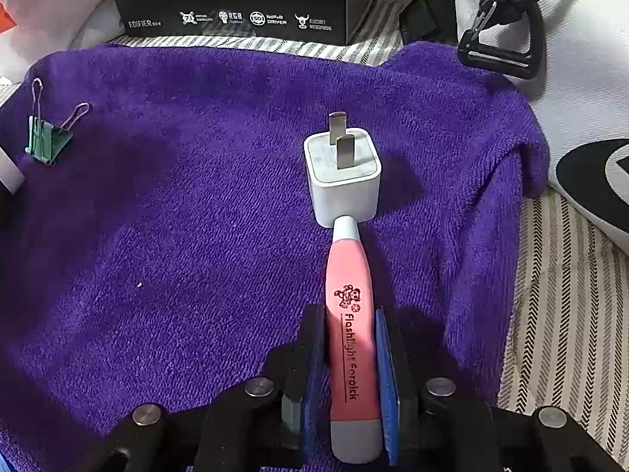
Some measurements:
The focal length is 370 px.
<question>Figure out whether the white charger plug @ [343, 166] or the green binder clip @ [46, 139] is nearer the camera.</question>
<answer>the white charger plug</answer>
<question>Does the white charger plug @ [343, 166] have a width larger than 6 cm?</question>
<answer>nope</answer>
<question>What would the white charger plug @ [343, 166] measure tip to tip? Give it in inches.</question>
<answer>around 1.6 in</answer>
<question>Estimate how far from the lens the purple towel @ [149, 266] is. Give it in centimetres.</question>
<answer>around 13.8 cm</answer>
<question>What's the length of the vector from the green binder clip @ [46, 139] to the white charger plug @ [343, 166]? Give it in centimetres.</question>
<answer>around 19.5 cm</answer>
